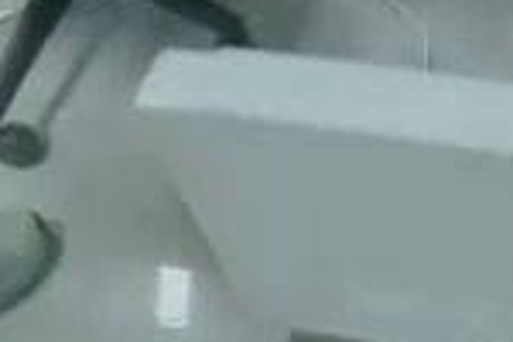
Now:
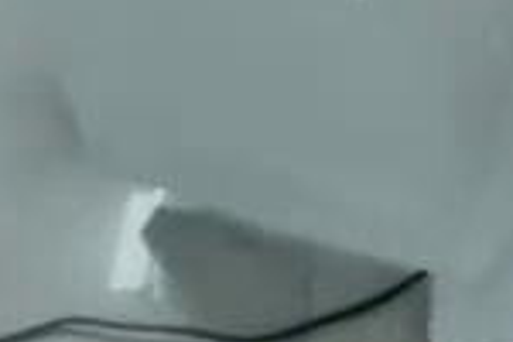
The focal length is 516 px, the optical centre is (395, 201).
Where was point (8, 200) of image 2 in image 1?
[169, 341]
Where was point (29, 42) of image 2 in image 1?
[130, 190]
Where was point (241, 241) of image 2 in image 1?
out of view
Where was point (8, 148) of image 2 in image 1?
[152, 295]
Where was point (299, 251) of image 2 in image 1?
out of view
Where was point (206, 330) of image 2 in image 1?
out of view
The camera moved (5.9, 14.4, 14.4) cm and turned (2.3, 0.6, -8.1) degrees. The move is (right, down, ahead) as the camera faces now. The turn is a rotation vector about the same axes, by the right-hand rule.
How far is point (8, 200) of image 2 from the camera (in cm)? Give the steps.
In image 1: (169, 341)
Lens distortion: too large to triangulate
Estimated depth ≈ 39.9 cm
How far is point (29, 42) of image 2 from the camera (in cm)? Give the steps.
In image 1: (130, 190)
Lens distortion: too large to triangulate
Estimated depth ≈ 51.1 cm
